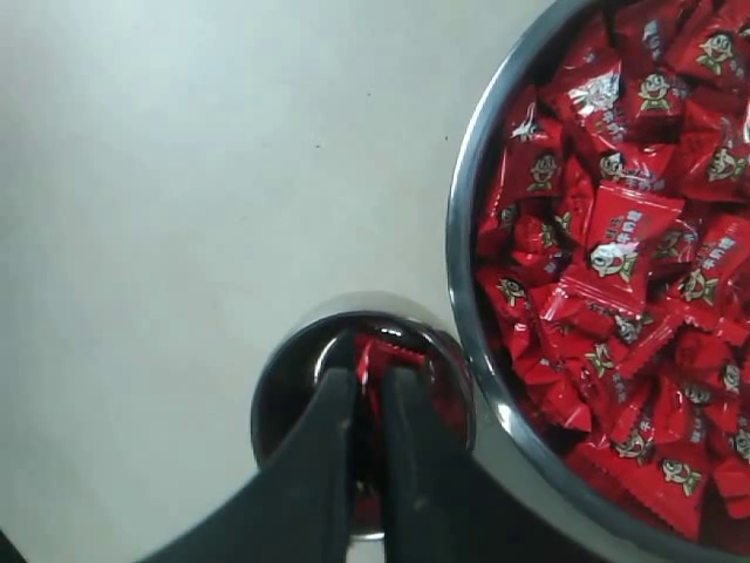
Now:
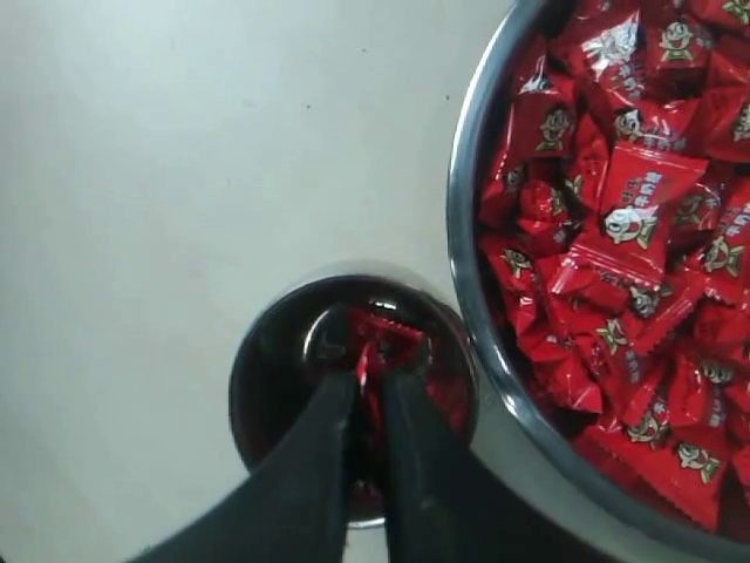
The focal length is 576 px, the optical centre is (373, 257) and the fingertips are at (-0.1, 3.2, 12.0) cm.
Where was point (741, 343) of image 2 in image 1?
[717, 367]
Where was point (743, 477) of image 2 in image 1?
[723, 490]
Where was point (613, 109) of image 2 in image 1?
[598, 152]
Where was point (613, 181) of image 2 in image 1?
[598, 218]
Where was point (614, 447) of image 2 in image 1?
[604, 462]
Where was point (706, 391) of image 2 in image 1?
[687, 410]
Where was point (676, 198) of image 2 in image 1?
[655, 235]
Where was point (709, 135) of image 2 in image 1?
[685, 176]
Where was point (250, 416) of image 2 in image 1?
[270, 439]
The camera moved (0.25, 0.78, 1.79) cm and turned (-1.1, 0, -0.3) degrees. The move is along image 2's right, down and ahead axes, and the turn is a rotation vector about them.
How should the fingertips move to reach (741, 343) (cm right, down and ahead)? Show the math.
Same point in image 1: (717, 367)
Lens distortion: small
Without the rotation = (717, 367) rotated by (1.1, 0, 0.3) degrees = (715, 357)
Parallax in x = 715 − 741 = -26 px
Pixels from centre = 715 − 373 = 342 px
Depth = (focal length × move right − pixels from centre × move ahead) / parallax = (576 × 0.25 − 342 × 1.79) / (-26) = (144 − 612.18) / (-26) = -468.18 / (-26) = 18.0 cm
Right of the camera = (x − centre x) × depth / focal length = (741 − 373) × 18.0 / 576 = 11.5 cm
Down from the camera = (y − centre y) × depth / focal length = (343 − 257) × 18.0 / 576 = 2.7 cm
Offset = (right, down, depth) − fingertips = (11.5, 2.7, 18.0) − (-0.1, 3.2, 12.0) = (11.6, -0.5, 6.0) cm
If I closed now, would that point be between the fingertips? no
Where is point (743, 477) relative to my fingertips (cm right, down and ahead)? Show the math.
Same point in image 1: (723, 490)
Lens distortion: small
Without the rotation = (723, 490) rotated by (1.1, 0, 0.3) degrees = (719, 479)
Parallax in x = 719 − 743 = -24 px
Pixels from centre = 719 − 373 = 346 px
Depth = (focal length × move right − pixels from centre × move ahead) / parallax = (576 × 0.25 − 346 × 1.79) / (-24) = (144 − 619.34) / (-24) = -475.34 / (-24) = 19.8 cm
Right of the camera = (x − centre x) × depth / focal length = (743 − 373) × 19.8 / 576 = 12.7 cm
Down from the camera = (y − centre y) × depth / focal length = (477 − 257) × 19.8 / 576 = 7.6 cm
Offset = (right, down, depth) − fingertips = (12.7, 7.6, 19.8) − (-0.1, 3.2, 12.0) = (12.8, 4.4, 7.8) cm
If I closed now, would that point be between the fingertips? no
